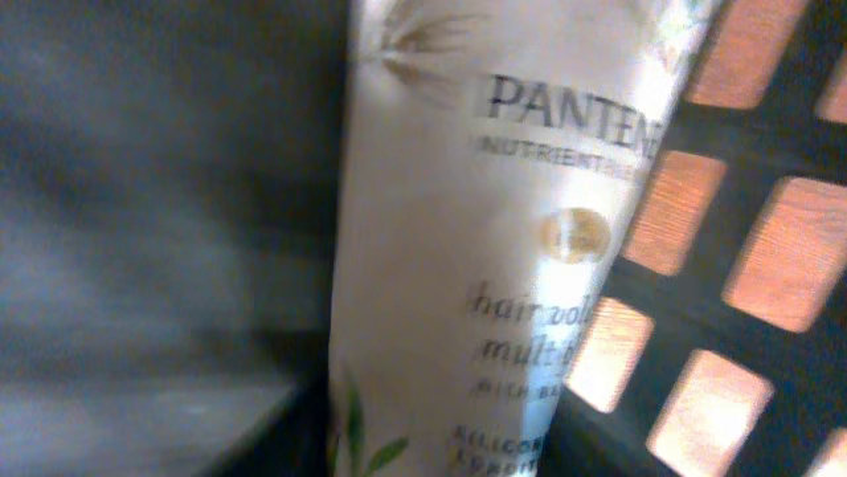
What side-to-side motion aligns the claw with the tube?
1.3 centimeters to the right
Compute the depth of the tube in camera coordinates.
A. 8.2 centimeters
B. 5.7 centimeters
B.
Check the wrist cam and decide if the hand goes up or down to aim at the tube.
A. down
B. up
B.
